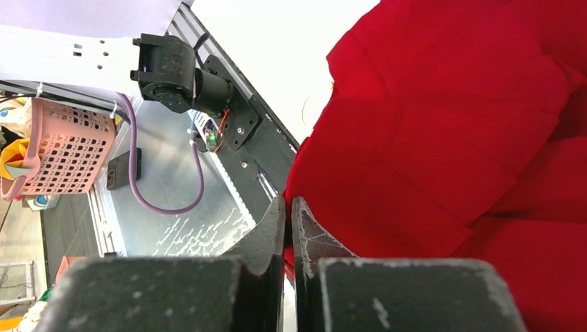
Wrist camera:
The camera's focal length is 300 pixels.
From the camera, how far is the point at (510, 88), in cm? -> 23.3 centimetres
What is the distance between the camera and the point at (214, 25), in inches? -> 22.2 inches
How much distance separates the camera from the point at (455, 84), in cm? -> 25.5 centimetres
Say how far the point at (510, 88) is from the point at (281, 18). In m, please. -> 0.332 metres
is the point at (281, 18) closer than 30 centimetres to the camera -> Nope
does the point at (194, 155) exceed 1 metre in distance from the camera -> Nope
